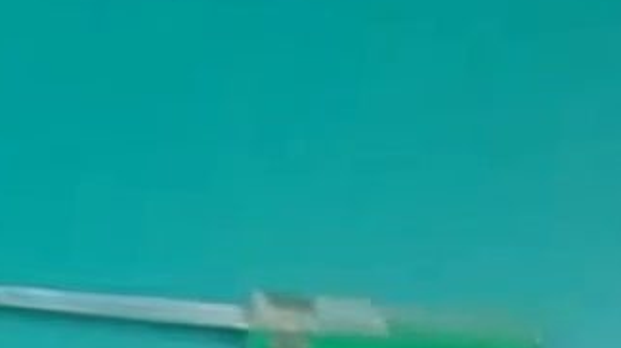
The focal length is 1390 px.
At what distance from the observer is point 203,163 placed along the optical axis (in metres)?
0.43

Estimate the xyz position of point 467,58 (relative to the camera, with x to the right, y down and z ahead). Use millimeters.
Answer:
(47, -35, 428)

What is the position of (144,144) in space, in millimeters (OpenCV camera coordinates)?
(-52, -9, 435)

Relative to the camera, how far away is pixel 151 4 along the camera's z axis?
44.1 cm

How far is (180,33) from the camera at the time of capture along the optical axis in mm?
442

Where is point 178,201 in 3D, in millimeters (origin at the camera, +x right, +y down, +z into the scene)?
(-41, 9, 432)

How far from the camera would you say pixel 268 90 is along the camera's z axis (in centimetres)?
43.9

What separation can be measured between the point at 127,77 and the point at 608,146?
14.8cm

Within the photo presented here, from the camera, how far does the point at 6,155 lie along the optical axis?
16.68 inches

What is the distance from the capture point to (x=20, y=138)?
426 millimetres

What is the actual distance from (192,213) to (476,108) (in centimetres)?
9.3

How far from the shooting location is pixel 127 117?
1.427 ft

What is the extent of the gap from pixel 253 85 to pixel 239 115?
1.1 centimetres

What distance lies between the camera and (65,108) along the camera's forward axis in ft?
1.41

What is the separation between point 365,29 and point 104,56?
0.08 m

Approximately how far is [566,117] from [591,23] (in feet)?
0.09

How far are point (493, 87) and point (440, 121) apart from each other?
19 millimetres

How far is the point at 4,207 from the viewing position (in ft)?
1.38
